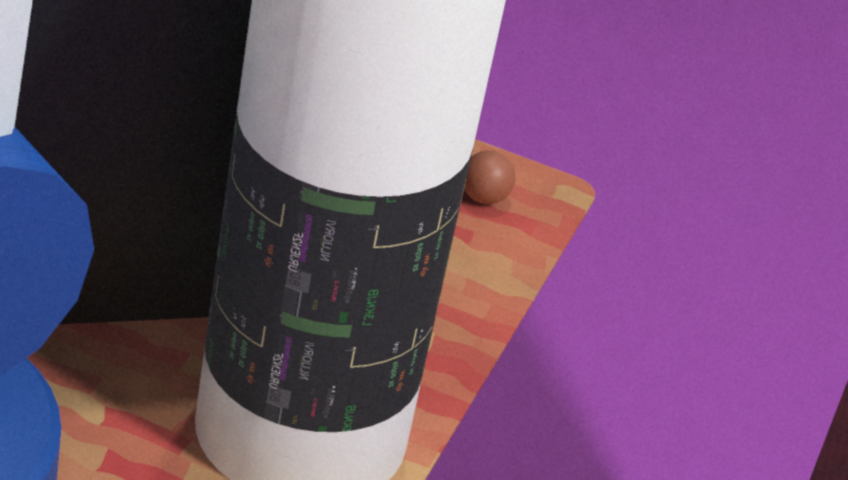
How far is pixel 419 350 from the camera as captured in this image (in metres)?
0.83

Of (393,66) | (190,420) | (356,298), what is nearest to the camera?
(393,66)

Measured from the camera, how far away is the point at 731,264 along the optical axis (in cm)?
231.2

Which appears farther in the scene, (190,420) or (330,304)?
(190,420)

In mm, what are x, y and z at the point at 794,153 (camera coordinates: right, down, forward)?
(434, -101, 2505)

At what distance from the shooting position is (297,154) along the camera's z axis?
0.75m

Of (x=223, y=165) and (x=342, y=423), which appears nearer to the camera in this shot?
(x=342, y=423)

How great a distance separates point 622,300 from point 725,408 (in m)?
0.18

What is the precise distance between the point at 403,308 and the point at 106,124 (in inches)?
5.80

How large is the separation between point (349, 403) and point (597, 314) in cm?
140.3

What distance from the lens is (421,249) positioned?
783 millimetres

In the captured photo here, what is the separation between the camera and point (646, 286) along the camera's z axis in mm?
2257

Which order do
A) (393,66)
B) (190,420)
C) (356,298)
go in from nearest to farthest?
(393,66) → (356,298) → (190,420)

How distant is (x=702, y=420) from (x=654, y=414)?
1.90 inches

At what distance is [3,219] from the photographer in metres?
0.70

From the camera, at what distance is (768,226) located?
238.0 centimetres

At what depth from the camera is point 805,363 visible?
219.9 centimetres

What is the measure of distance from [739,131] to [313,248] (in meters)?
1.80

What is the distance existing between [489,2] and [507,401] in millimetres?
1371

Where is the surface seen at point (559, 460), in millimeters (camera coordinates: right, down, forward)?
(128, 208, 2022)

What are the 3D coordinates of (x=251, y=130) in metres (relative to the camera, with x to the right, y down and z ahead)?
(-0.062, -0.039, 0.764)

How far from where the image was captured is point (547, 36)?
261.8 centimetres

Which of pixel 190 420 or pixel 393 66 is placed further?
pixel 190 420
